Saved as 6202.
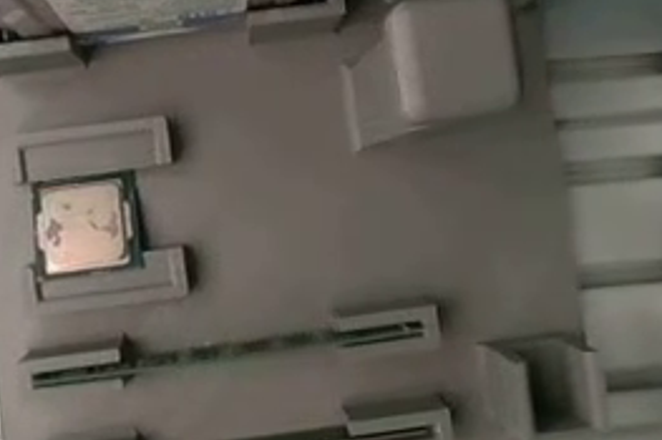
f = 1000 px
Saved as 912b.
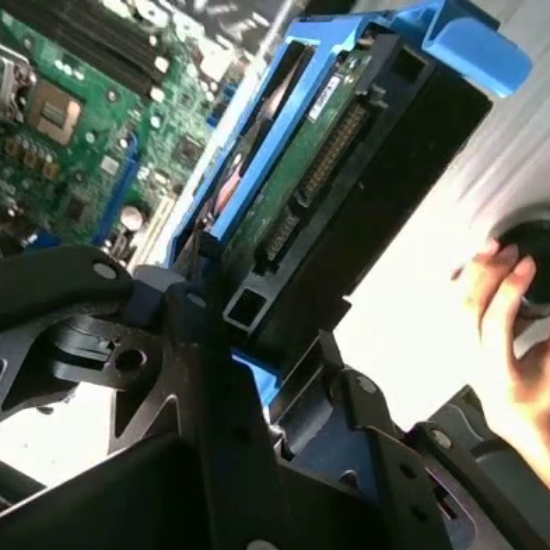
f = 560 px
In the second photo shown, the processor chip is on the left.
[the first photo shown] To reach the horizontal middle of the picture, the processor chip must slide right.
